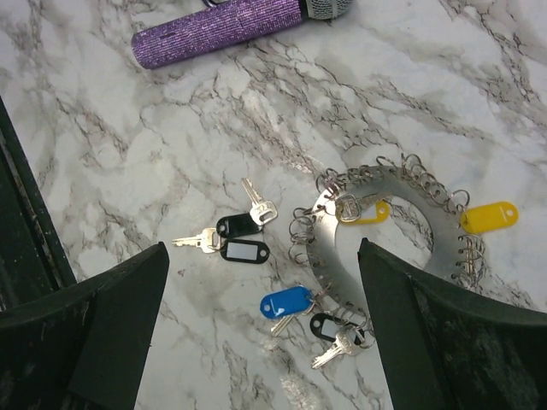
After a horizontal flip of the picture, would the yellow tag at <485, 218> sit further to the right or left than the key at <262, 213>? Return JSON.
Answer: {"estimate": "left"}
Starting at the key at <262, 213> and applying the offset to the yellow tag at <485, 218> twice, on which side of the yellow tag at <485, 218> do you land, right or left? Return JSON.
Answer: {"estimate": "right"}
